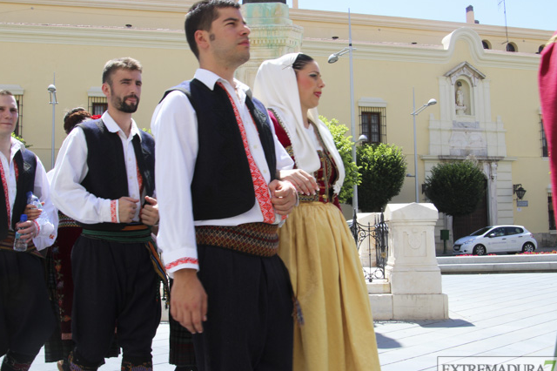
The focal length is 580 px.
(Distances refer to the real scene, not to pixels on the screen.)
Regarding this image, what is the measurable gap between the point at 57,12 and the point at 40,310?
1056 inches

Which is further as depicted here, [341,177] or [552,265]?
[552,265]

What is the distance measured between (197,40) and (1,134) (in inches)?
66.9

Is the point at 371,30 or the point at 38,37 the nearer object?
the point at 38,37

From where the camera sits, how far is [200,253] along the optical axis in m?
2.25

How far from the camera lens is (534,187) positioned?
29790 millimetres

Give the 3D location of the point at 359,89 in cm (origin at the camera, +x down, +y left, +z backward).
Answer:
(-458, -383, -2760)

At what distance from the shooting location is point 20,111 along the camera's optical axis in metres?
24.4

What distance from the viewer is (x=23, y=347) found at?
11.1 feet

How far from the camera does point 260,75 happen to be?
3.33 meters

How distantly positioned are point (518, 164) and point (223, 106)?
30124mm

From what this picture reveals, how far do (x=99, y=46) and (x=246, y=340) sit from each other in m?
24.7

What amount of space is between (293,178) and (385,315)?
16.3 ft

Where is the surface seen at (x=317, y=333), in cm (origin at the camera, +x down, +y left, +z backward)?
(69, -18, -272)

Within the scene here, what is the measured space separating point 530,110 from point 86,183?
30619 mm

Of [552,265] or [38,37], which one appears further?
[38,37]

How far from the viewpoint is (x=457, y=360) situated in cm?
481

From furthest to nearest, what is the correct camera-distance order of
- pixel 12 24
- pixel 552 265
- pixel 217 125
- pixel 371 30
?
pixel 371 30 → pixel 12 24 → pixel 552 265 → pixel 217 125

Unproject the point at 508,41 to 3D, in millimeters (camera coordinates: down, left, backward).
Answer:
(-8605, -13736, -34851)

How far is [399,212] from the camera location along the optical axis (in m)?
7.11

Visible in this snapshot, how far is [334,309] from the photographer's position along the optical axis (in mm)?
2863

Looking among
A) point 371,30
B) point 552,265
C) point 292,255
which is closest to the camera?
point 292,255

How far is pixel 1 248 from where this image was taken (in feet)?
11.2
